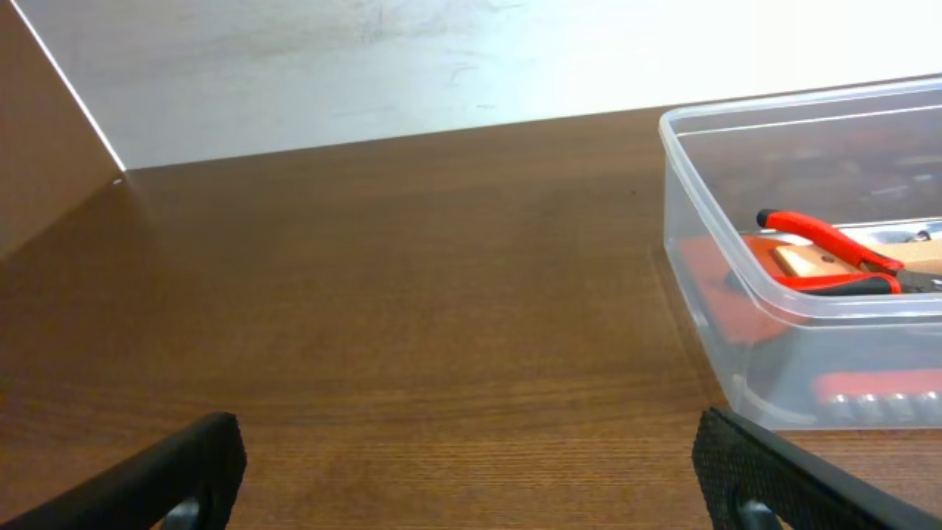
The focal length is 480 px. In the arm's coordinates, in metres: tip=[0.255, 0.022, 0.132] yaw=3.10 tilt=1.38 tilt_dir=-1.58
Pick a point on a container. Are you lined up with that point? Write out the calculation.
Container: at (826, 361)
Where the gripper would land if lowered straight down: below the image
Offset right in the image: about 0.137 m
Offset up in the image: about 0.078 m
Image right, in the arm's axes = (cos(yaw), sin(yaw)) = (cos(3.10), sin(3.10)) = (-0.999, 0.042)
Image up, in the arm's axes = (-sin(yaw), cos(yaw)) = (-0.042, -0.999)
Move = offset right * image right + offset up * image up = 0.137 * (-0.999, 0.042) + 0.078 * (-0.042, -0.999) = (-0.140, -0.072) m
Target = tip + move = (0.255, 0.022) + (-0.140, -0.072) = (0.115, -0.050) m
Length of the move = sqrt((-0.140)^2 + (-0.072)^2) = 0.157 m
Lined up (within 0.02 m)? 0.157 >= 0.02, so no
